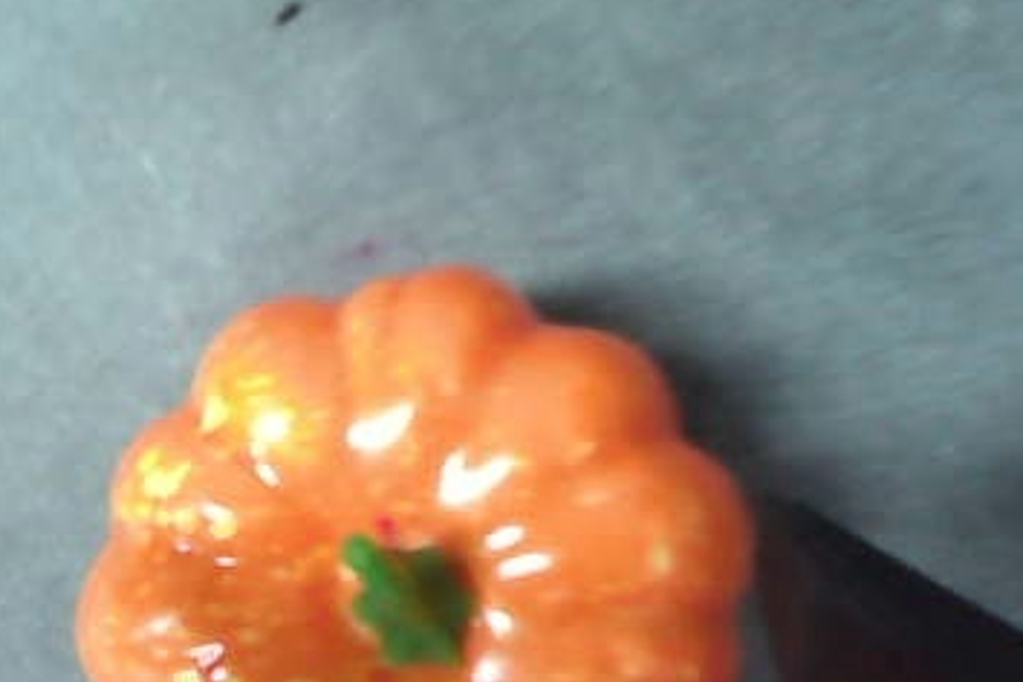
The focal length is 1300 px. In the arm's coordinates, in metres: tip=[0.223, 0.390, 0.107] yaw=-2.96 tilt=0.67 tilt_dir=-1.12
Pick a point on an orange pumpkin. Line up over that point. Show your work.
Orange pumpkin: at (406, 625)
Spot straight below the gripper: (372, 550)
Error right in the picture ≈ 0.003 m
Error up in the picture ≈ -0.008 m
Picture right, in the arm's axes = (cos(yaw), sin(yaw)) = (cos(-2.96), sin(-2.96)) = (-0.984, -0.181)
Picture up, in the arm's axes = (-sin(yaw), cos(yaw)) = (0.181, -0.984)
Move = error right × picture right + error up × picture up = 0.003 × (-0.984, -0.181) + (-0.008) × (0.181, -0.984) = (-0.004, 0.007) m
New position = tip + move = (0.223, 0.390) + (-0.004, 0.007) = (0.219, 0.397) m
Distance to move = √((-0.004)² + 0.007²) = 0.008 m
Already lined up (within 0.02 m)? 0.008 < 0.02, so yes
